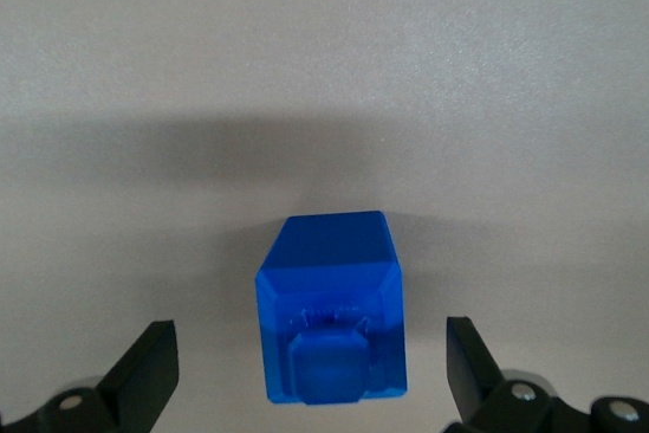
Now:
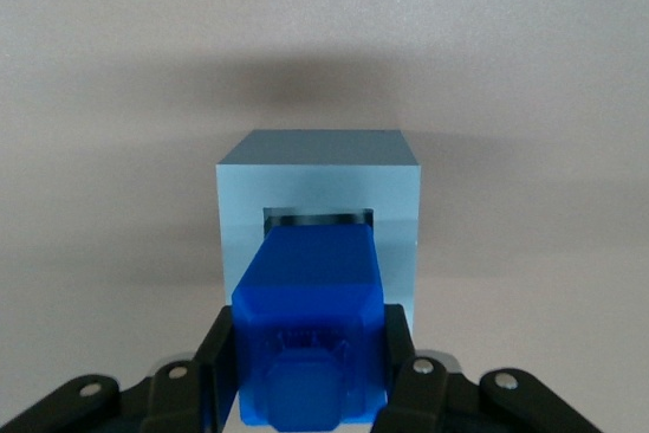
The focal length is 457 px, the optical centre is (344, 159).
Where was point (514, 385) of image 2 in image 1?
on the gripper
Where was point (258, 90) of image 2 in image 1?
out of view
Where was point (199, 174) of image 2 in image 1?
out of view
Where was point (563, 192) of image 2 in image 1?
out of view
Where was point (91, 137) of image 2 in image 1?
[615, 215]
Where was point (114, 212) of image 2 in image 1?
[622, 317]
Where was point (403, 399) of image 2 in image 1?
on the gripper
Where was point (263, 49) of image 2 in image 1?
out of view
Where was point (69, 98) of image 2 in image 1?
[597, 162]
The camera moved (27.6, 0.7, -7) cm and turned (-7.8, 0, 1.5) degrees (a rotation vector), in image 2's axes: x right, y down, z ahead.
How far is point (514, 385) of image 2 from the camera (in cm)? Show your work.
In image 1: it moves with the camera, so can't triangulate
Depth ≈ 9.6 cm
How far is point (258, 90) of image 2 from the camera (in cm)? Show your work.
In image 1: out of view, so can't triangulate
Depth ≈ 26.8 cm
